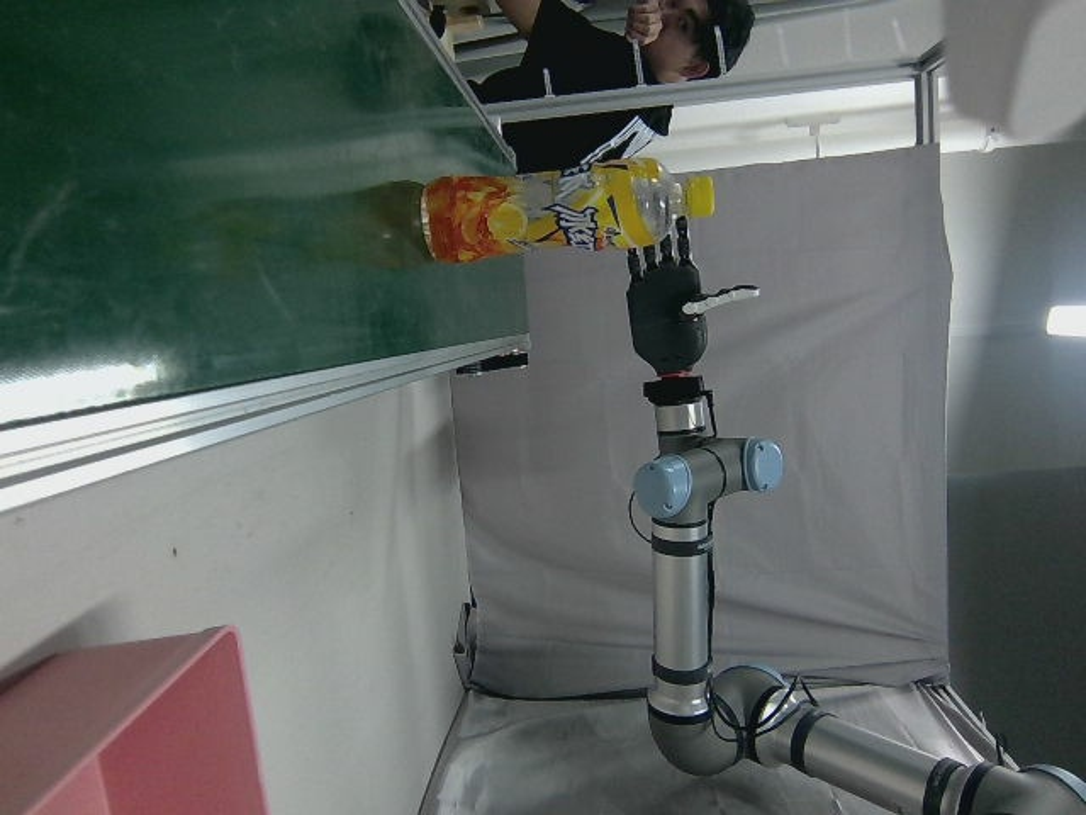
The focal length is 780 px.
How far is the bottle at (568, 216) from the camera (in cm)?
58.5
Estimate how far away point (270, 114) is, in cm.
32.2
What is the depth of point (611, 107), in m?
1.426
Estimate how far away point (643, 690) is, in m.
1.511
